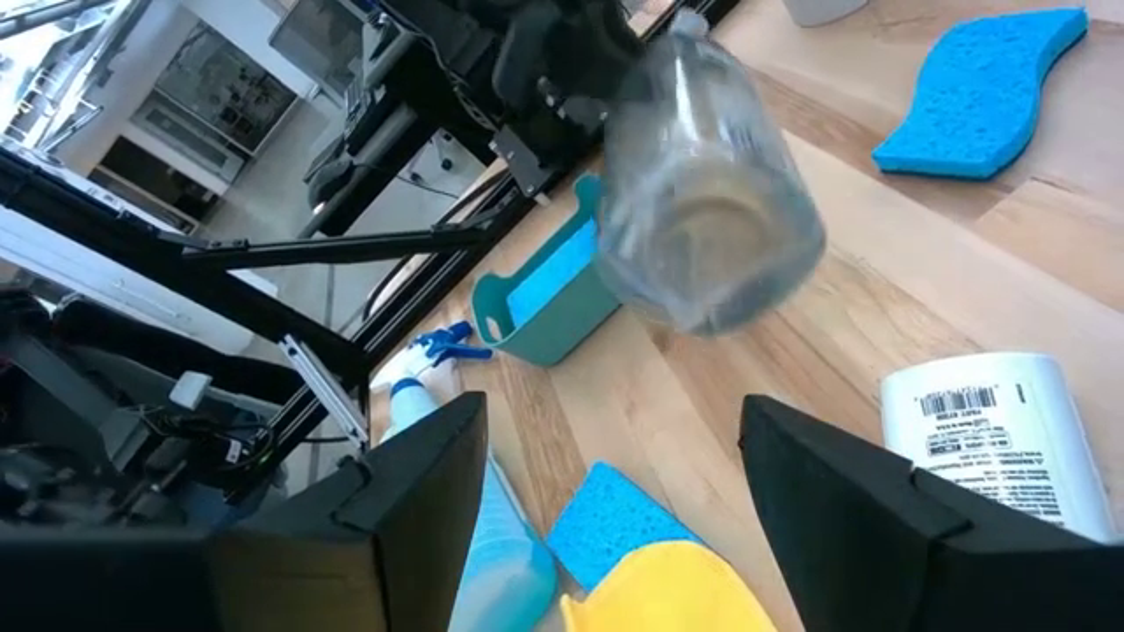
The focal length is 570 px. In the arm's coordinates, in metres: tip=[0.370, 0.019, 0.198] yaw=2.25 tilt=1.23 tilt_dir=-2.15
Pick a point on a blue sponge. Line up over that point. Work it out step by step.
Blue sponge: at (966, 130)
Spot straight below the gripper: below the picture
Error right in the picture ≈ 0.118 m
Error up in the picture ≈ 0.227 m
Picture right, in the arm's axes = (cos(yaw), sin(yaw)) = (cos(2.25), sin(2.25)) = (-0.628, 0.778)
Picture up, in the arm's axes = (-sin(yaw), cos(yaw)) = (-0.778, -0.628)
Move = error right × picture right + error up × picture up = 0.118 × (-0.628, 0.778) + 0.227 × (-0.778, -0.628) = (-0.251, -0.051) m
Goal = tip + move = (0.370, 0.019) + (-0.251, -0.051) = (0.119, -0.032) m
Distance to move = √((-0.251)² + (-0.051)²) = 0.256 m
Lined up before moving (within 0.02 m)? 0.256 ≥ 0.02, so no
